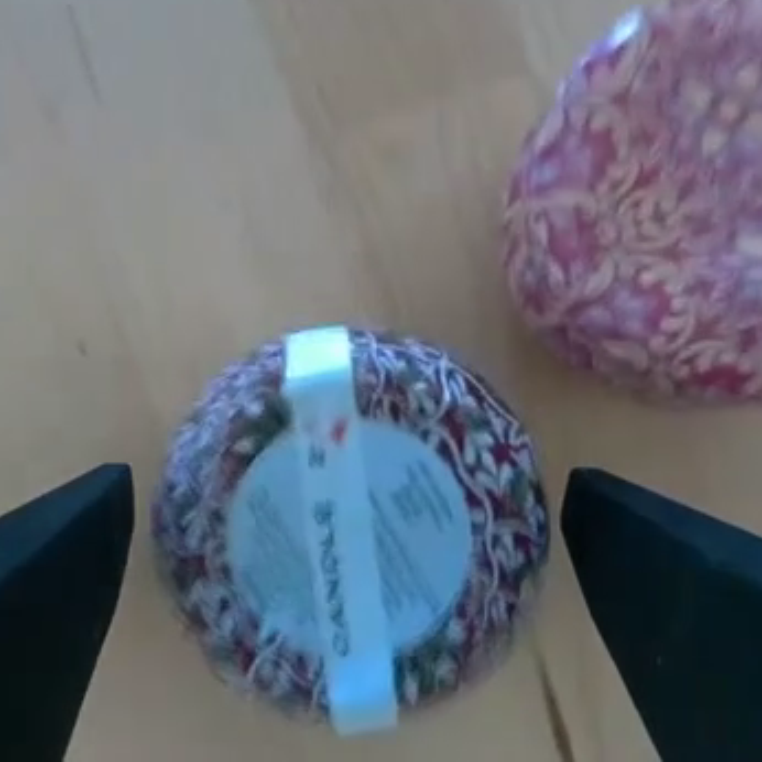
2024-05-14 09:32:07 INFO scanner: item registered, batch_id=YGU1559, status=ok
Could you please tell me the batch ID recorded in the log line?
The batch ID is YGU1559.
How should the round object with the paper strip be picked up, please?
Gently, by its opposite sides.
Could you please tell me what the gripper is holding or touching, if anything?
The gripper doesn't appear to be holding anything; its open fingers are on either side of a round patterned object.
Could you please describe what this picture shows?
Two round, patterned tins sit on a light wooden surface, one with a round label and a paper strip across it, with two dark gripper fingers at the lower edges.
